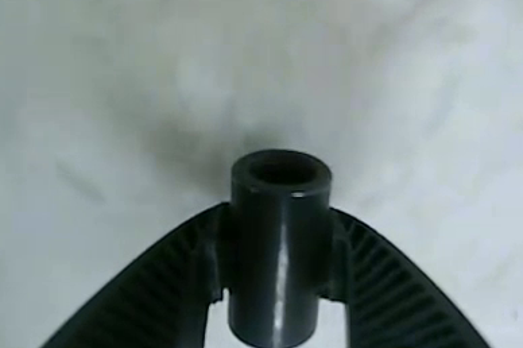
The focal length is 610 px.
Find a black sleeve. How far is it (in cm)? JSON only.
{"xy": [282, 261], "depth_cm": 11.6}
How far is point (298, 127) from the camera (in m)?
0.128
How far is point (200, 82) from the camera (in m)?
0.125
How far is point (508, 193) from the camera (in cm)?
13.4
